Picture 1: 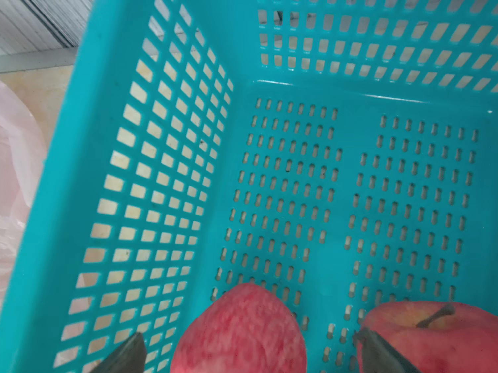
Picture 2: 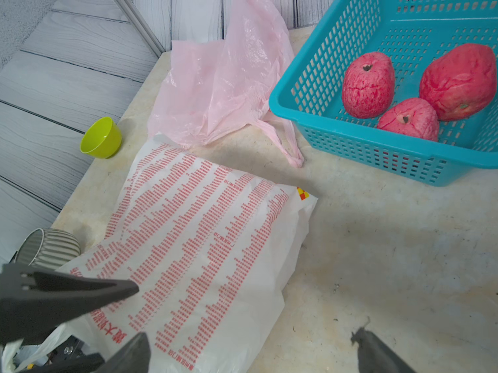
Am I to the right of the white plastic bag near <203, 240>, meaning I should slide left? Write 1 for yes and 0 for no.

1

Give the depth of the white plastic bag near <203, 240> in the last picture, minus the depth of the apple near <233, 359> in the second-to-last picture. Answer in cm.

11.7 cm

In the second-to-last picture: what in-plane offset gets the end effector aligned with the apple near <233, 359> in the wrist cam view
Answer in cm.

left by 1.1 cm and down by 1.9 cm

